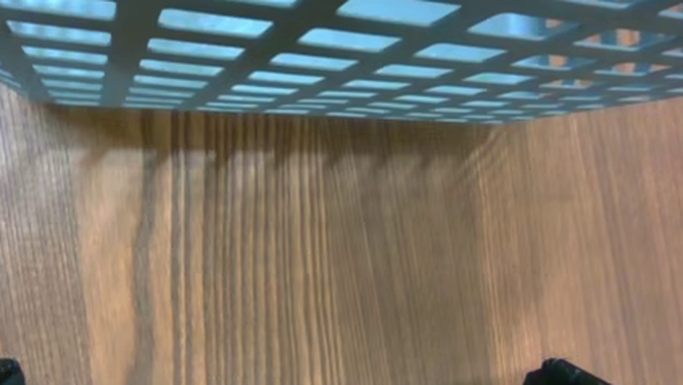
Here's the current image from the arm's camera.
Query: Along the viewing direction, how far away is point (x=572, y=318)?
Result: Around 43.3 cm.
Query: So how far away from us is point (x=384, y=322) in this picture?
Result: Maybe 35.5 cm.
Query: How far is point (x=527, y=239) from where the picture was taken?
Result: It's roughly 41.9 cm from the lens.
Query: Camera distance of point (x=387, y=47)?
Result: Looks like 15.9 cm.
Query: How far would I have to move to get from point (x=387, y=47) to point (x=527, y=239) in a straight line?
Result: Just about 30.1 cm.
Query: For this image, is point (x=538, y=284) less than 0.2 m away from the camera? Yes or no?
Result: No.
